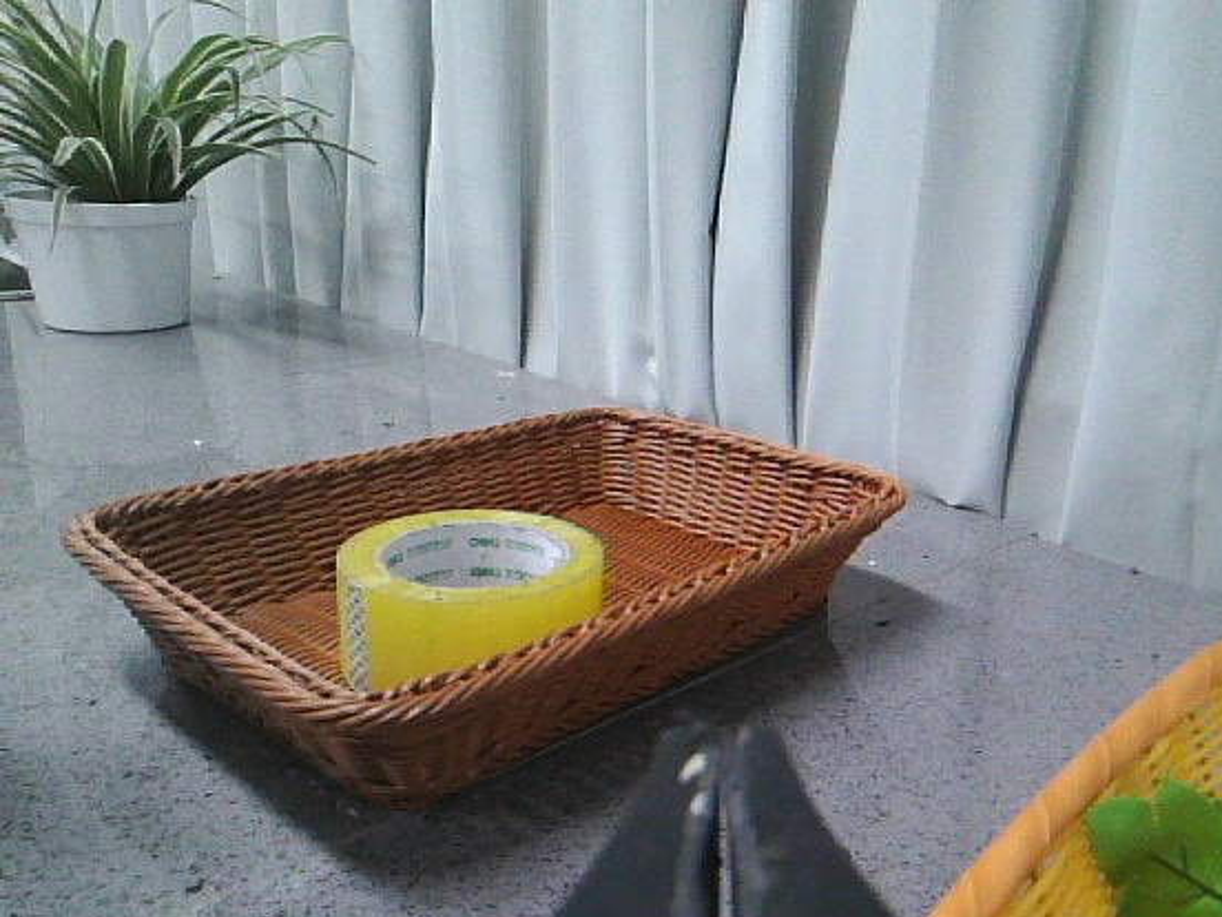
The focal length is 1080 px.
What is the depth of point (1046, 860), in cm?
29.3
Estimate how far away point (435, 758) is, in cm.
37.0
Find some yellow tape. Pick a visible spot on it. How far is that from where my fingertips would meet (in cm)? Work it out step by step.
Where the fingertips would meet: at (723, 803), depth ≈ 11.7 cm
Yellow tape: at (483, 570), depth ≈ 49.6 cm
Ahead = object depth − fingertip depth = 49.6 − 11.7 = 37.9 cm
Right of the fingertips ≈ -10.7 cm
Down from the fingertips ≈ -0.4 cm
Total distance = √(ahead² + right² + down²) = √(37.9² + (-10.7)² + (-0.4)²) = 39.4 cm
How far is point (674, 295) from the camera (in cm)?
88.0
